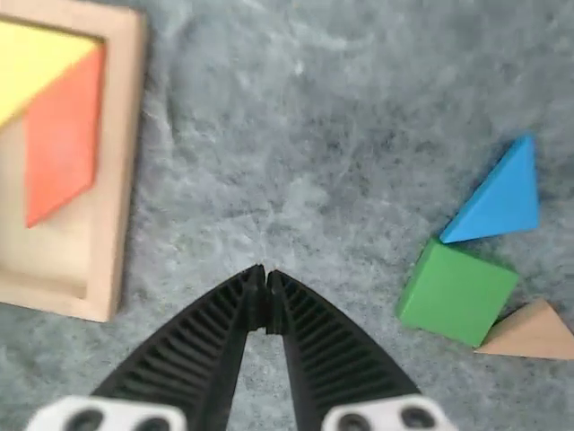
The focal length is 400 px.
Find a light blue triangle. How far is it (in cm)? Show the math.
Location: (502, 197)
Edges: (480, 184), (534, 227)
Apparent size = √((534 - 480)² + (227 - 184)²) = 69 px
True size ≈ 2.5 cm
Depth = focal length × true size / apparent size = 400 × 2.5 / 69 = 14.5 cm
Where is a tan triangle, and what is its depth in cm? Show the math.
Location: (529, 331)
Edges: (524, 357), (528, 303)
Apparent size = √((528 - 524)² + (357 - 303)²) = 54 px
True size ≈ 2.3 cm
Depth = focal length × true size / apparent size = 400 × 2.3 / 54 = 17.0 cm
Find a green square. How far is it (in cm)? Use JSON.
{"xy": [458, 292], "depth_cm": 16.1}
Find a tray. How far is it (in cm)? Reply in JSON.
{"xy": [120, 179], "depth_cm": 15.3}
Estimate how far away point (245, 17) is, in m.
0.141
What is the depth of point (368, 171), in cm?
15.5
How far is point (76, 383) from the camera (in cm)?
19.1
